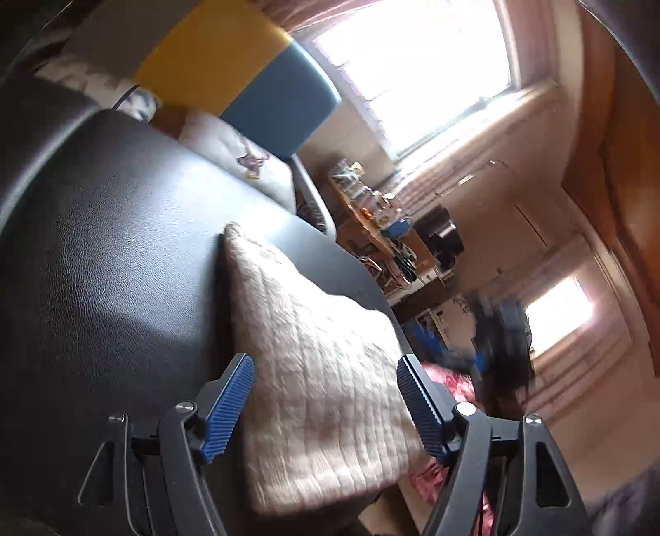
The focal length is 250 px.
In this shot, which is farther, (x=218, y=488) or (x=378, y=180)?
(x=378, y=180)

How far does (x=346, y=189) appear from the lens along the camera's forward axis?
141.5 centimetres

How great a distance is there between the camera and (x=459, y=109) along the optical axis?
1.322m

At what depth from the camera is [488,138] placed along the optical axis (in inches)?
68.03

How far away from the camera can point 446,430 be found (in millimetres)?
75

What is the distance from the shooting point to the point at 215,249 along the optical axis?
24.8 cm

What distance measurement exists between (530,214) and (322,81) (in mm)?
2965

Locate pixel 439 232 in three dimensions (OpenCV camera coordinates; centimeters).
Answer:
(115.3, -58.4, 235.4)

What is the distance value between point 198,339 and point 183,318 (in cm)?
2.0

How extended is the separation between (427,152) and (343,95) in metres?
0.766

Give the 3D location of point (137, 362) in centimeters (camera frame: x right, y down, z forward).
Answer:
(-12.3, 4.7, 13.0)

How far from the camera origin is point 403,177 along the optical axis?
1.670m

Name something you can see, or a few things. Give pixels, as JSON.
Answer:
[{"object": "black table", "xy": [103, 248]}, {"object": "cloth", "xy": [322, 371]}]

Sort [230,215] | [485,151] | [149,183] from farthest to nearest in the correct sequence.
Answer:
[485,151] > [230,215] > [149,183]

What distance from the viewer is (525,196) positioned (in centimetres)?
228.6

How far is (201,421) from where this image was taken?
77mm

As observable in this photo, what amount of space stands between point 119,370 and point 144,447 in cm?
8.1

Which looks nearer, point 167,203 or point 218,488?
point 218,488
